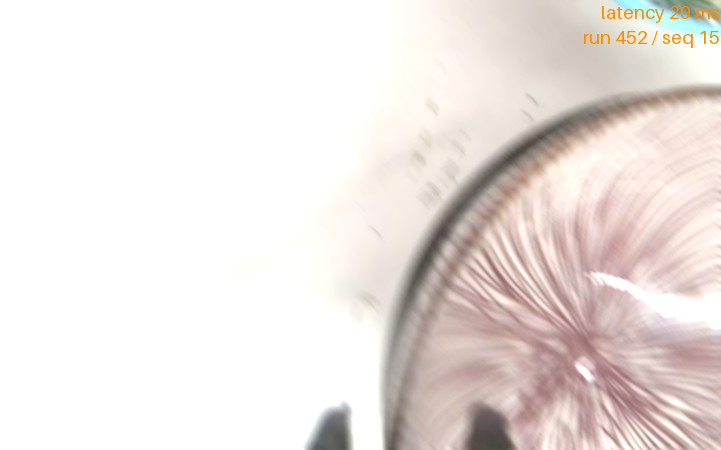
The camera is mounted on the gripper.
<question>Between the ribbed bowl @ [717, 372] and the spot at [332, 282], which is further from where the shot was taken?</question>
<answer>The farther one is the spot at [332, 282].</answer>
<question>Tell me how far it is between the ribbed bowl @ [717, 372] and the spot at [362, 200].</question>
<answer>Best guess: 9.8 cm.</answer>
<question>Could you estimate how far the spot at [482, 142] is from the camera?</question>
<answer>Somewhere near 17.0 cm.</answer>
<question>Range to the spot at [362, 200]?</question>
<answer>The spot at [362, 200] sits about 17.4 cm away.</answer>
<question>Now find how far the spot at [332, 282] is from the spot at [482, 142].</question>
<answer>About 5.7 cm apart.</answer>
